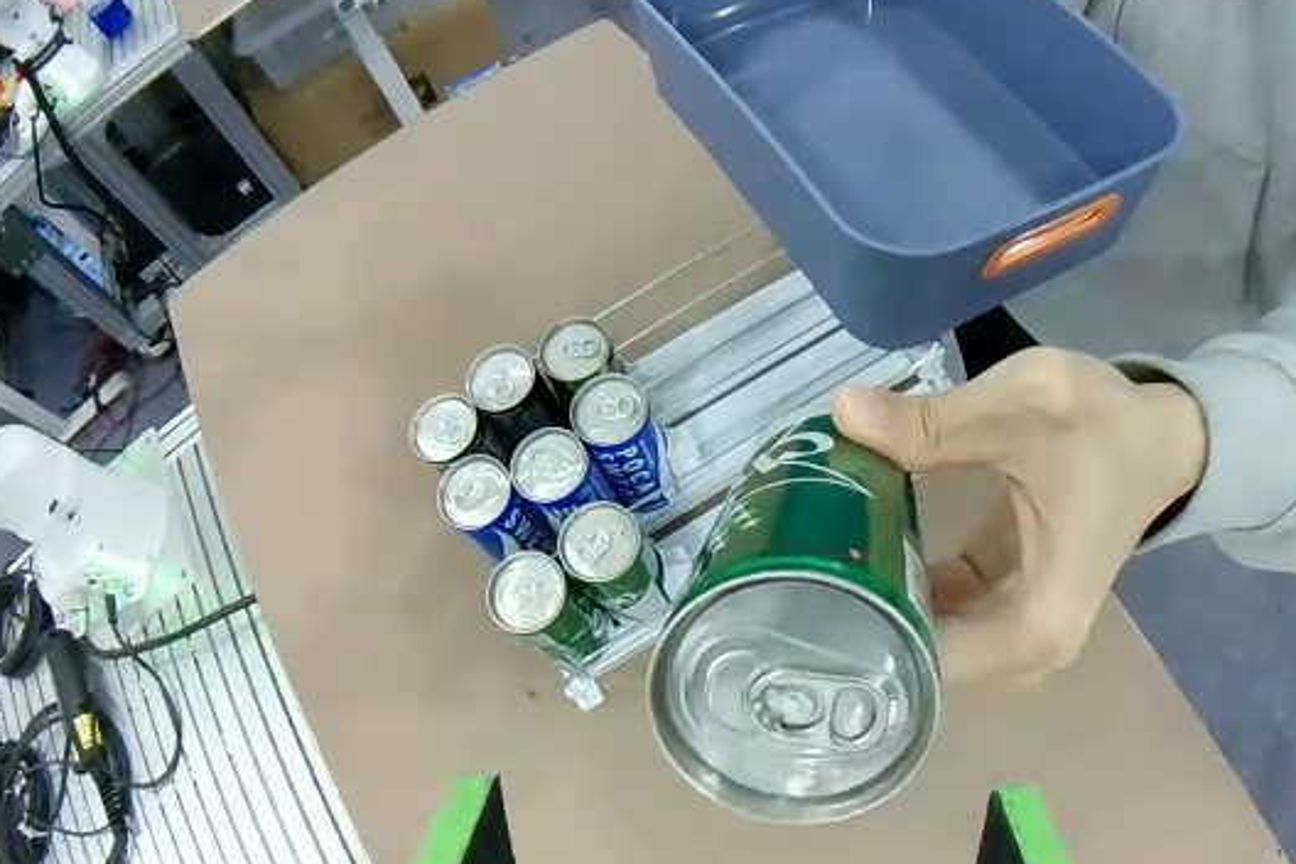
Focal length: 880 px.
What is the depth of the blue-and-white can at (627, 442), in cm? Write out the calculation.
Actual span ~ 4.6 cm
Opposite edges: (597, 462), (657, 424)
Span in pixels = sqrt((657 - 597)**2 + (462 - 424)**2) = 71 px
Depth = focal length * actual span / span in pixels = 880 * 4.6 / 71 = 57.0 cm
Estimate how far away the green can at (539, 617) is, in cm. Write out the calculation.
Actual span ~ 4.2 cm
Opposite edges: (521, 636), (569, 587)
Span in pixels = sqrt((569 - 521)**2 + (636 - 587)**2) = 69 px
Depth = focal length * actual span / span in pixels = 880 * 4.2 / 69 = 53.6 cm
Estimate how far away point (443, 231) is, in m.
0.80
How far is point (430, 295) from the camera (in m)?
0.78
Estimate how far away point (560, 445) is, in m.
0.56
